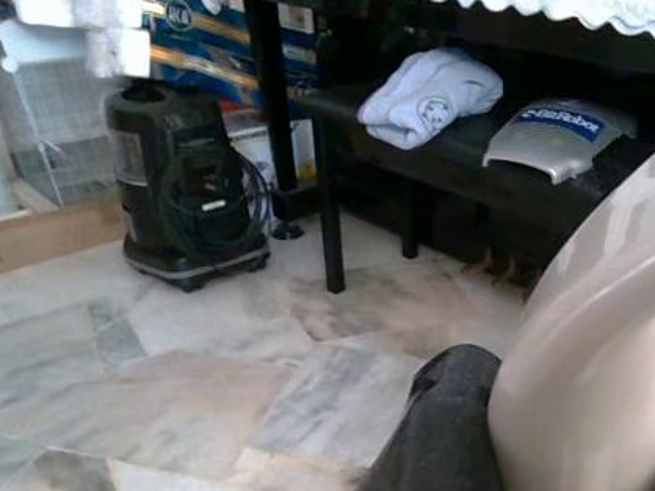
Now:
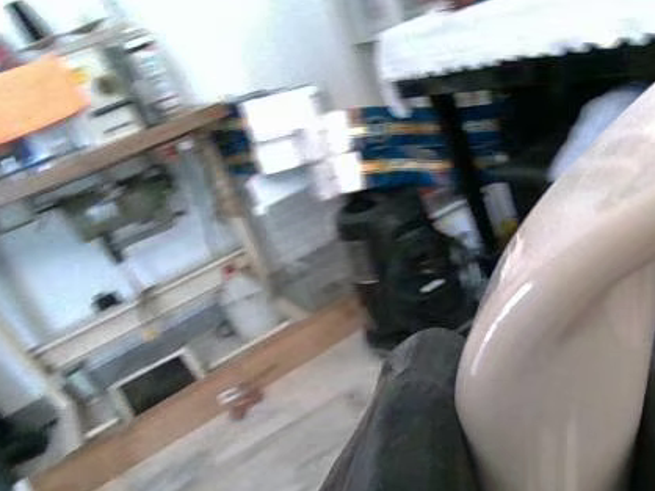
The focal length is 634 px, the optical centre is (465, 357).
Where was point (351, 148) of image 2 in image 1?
[144, 25]
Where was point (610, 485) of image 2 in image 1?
on the gripper
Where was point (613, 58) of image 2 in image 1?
[441, 17]
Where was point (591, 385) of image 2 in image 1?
moved
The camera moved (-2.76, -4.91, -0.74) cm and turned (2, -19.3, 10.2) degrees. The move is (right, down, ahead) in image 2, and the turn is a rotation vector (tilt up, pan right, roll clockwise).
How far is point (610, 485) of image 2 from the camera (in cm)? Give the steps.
Same point in image 1: it moves with the camera, so can't triangulate
Estimated depth ≈ 7.3 cm
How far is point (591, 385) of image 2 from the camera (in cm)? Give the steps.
Same point in image 1: it moved, so can't triangulate
Estimated depth ≈ 6.2 cm
